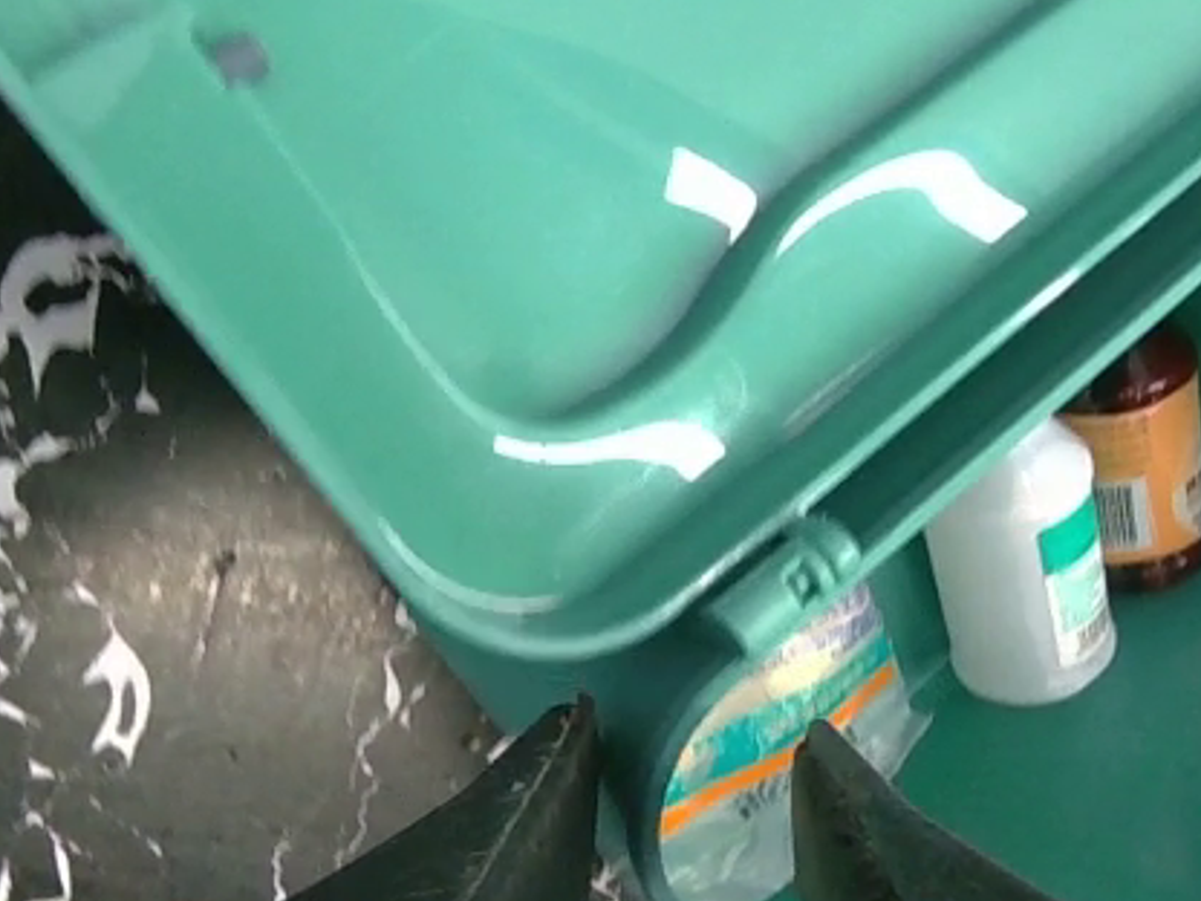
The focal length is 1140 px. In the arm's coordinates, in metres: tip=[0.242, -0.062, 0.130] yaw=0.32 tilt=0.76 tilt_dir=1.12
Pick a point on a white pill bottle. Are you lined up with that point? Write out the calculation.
White pill bottle: pixel (1017, 547)
Going straight down, the gripper lands at: (401, 512)
Gap right in the picture ≈ 0.137 m
Gap up in the picture ≈ -0.019 m
Picture right, in the arm's axes = (cos(yaw), sin(yaw)) = (cos(0.32), sin(0.32)) = (0.949, 0.315)
Picture up, in the arm's axes = (-sin(yaw), cos(yaw)) = (-0.315, 0.949)
Move = gap right × picture right + gap up × picture up = 0.137 × (0.949, 0.315) + (-0.019) × (-0.315, 0.949) = (0.136, 0.025) m
New position = tip + move = (0.242, -0.062) + (0.136, 0.025) = (0.378, -0.037) m
Distance to move = √(0.136² + 0.025²) = 0.138 m
Lined up (within 0.02 m)? 0.138 ≥ 0.02, so no
